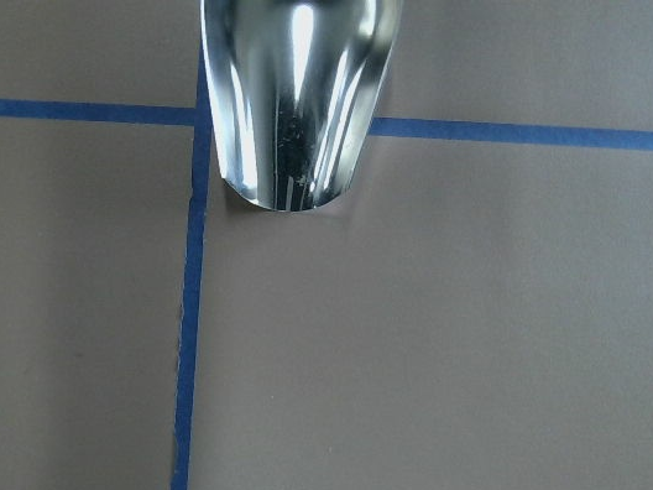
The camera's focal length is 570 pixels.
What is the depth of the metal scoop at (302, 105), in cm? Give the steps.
Physical size ~ 8.4 cm
Endpoints: (212, 105), (374, 105)
Size in pixels = 374 - 212 = 162 px
Depth = focal length * physical size / size in pixels = 570 * 8.4 / 162 = 29.6 cm
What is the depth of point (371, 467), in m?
0.321
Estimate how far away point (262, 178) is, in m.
0.306
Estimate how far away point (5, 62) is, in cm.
32.5
